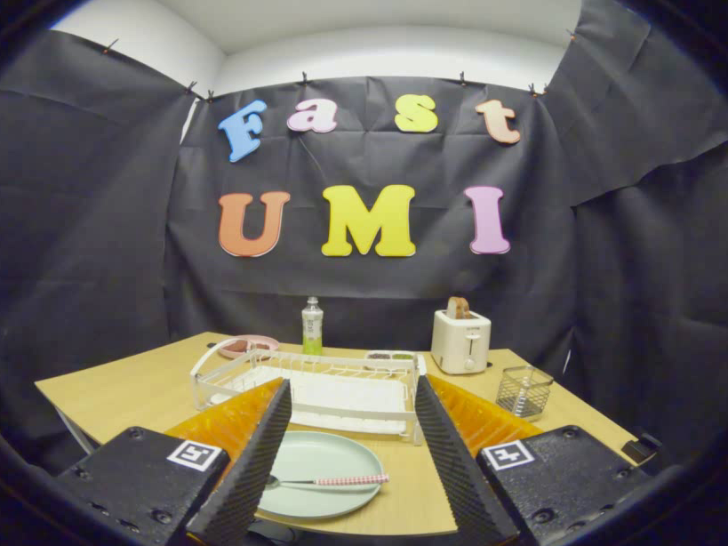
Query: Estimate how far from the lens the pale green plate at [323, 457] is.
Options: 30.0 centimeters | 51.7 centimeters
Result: 30.0 centimeters
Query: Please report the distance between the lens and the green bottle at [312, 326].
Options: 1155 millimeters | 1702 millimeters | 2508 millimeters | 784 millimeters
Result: 784 millimeters
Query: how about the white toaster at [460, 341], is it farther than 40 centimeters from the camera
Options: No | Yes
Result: Yes
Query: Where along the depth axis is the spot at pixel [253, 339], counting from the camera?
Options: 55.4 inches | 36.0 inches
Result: 36.0 inches
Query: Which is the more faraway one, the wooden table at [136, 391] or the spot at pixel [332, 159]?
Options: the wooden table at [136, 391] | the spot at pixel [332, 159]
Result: the spot at pixel [332, 159]
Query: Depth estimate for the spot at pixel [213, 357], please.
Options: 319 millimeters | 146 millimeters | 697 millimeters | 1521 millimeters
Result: 697 millimeters
